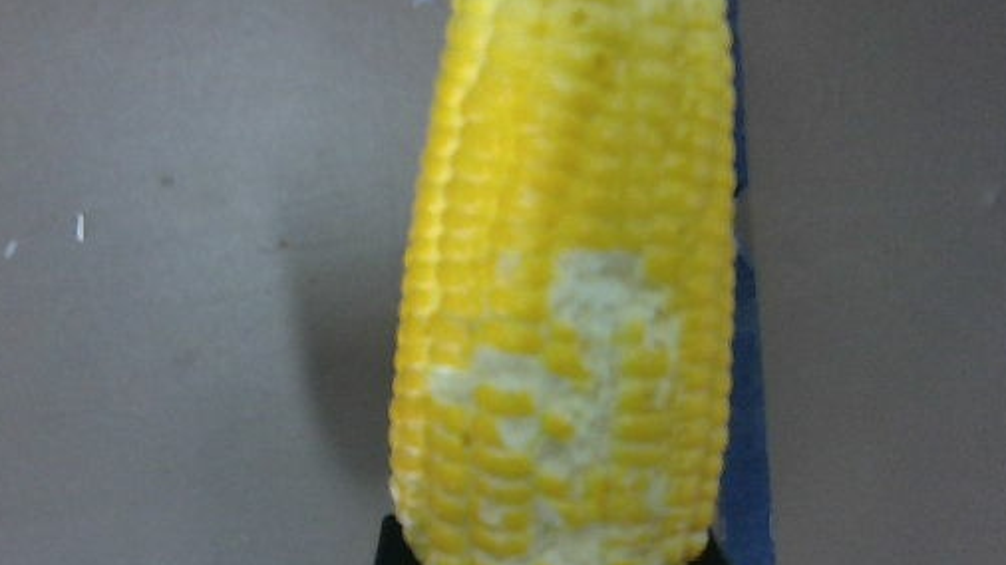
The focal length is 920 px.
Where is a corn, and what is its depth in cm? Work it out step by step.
Location: (563, 382)
Endpoints: (413, 228), (733, 241)
Apparent size = sqrt((733 - 413)**2 + (241 - 228)**2) = 320 px
True size ~ 4.3 cm
Distance = focal length * true size / apparent size = 920 * 4.3 / 320 = 12.4 cm
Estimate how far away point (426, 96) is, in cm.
16.8
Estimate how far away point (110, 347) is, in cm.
17.8
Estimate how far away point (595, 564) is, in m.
0.123
